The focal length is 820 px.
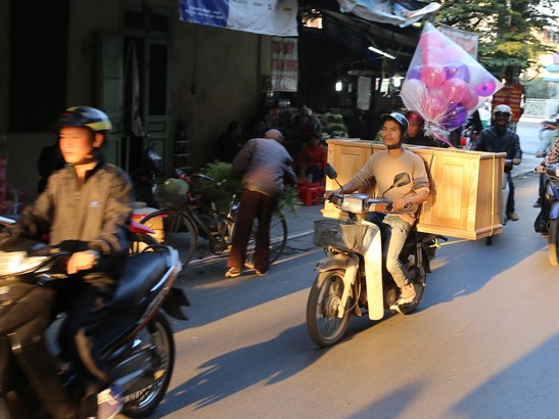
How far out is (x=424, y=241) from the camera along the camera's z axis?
773 centimetres

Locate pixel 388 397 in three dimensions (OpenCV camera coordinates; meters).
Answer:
(0.68, 1.16, 5.15)

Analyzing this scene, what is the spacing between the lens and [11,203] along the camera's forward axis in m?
10.1

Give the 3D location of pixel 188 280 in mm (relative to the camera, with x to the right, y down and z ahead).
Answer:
(-910, 710, 8443)

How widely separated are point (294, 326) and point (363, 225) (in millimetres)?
1033

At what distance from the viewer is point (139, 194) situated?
10.4m

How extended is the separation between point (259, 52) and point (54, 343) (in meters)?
12.1

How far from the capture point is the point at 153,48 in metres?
12.9

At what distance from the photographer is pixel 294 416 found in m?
4.81

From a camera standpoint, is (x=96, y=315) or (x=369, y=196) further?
(x=369, y=196)

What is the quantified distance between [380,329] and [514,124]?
15.1 m

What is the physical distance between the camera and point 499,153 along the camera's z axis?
25.9ft

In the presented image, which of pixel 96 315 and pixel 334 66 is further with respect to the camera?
pixel 334 66

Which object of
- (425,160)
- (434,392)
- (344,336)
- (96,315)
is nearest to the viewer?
(96,315)

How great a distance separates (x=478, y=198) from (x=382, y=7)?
6.84 metres

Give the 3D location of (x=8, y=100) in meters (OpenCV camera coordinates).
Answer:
(-3.39, -1.37, 10.48)

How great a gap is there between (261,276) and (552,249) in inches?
134

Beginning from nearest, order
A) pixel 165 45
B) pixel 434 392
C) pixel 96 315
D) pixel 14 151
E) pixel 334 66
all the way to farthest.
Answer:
1. pixel 96 315
2. pixel 434 392
3. pixel 14 151
4. pixel 165 45
5. pixel 334 66

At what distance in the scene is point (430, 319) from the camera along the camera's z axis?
7050 mm

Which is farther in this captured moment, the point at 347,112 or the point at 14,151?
the point at 347,112

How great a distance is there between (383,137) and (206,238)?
3185 millimetres

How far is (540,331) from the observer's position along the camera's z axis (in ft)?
21.9

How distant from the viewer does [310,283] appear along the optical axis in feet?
27.4
